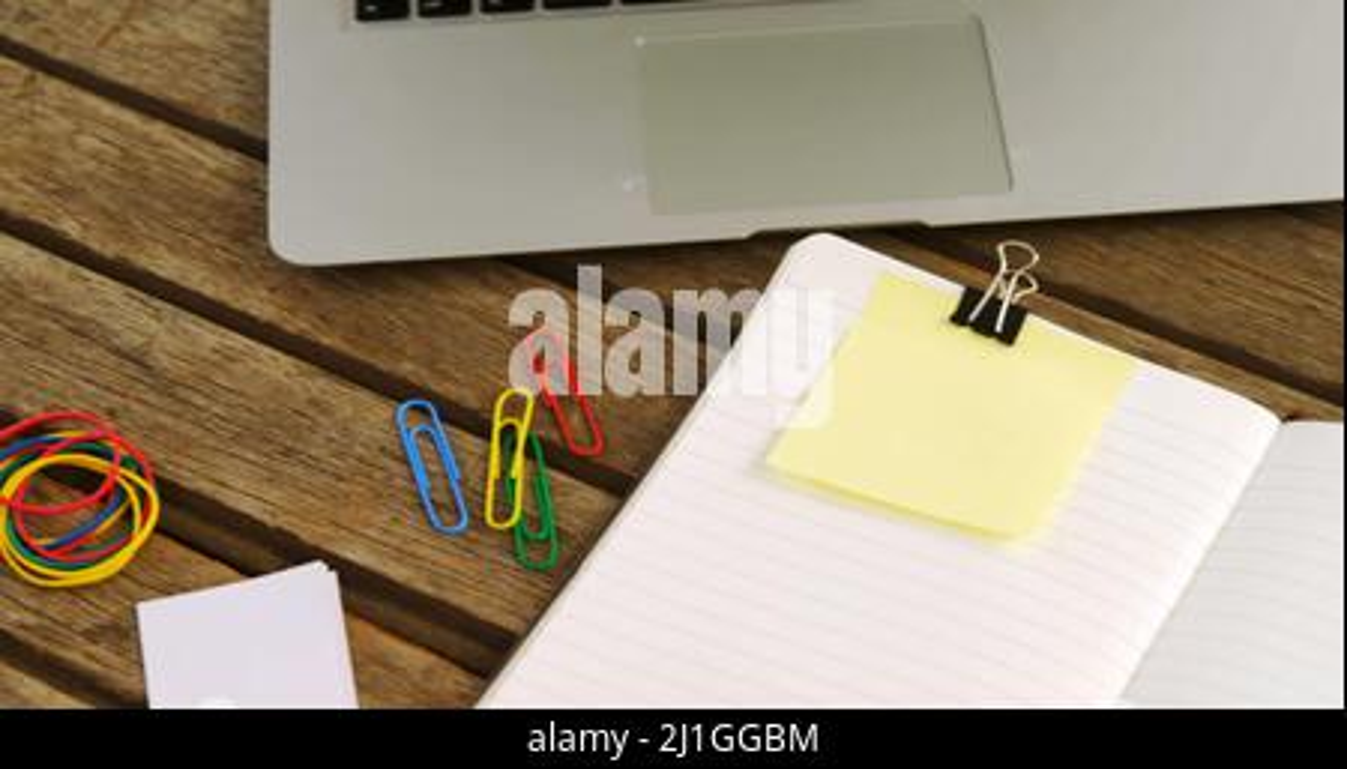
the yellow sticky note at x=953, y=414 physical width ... 8 cm.
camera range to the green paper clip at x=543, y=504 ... 64 cm.
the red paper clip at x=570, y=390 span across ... 1 cm.
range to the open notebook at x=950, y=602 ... 60 cm.
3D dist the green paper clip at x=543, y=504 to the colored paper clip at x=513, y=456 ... 2 cm.
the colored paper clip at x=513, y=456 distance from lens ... 64 cm.
